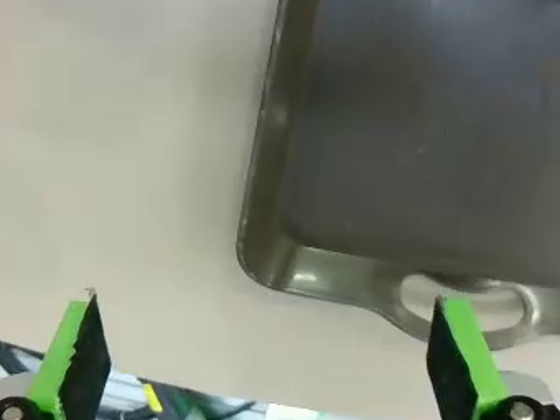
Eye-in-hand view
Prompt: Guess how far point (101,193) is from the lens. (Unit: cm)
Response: 35.5 cm.

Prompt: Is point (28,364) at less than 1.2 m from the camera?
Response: Yes.

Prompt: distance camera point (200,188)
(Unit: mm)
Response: 347 mm.

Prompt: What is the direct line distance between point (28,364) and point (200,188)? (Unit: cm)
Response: 44.1 cm.

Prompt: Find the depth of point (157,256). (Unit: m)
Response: 0.375 m.

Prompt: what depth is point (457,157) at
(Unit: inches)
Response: 12.5 in.

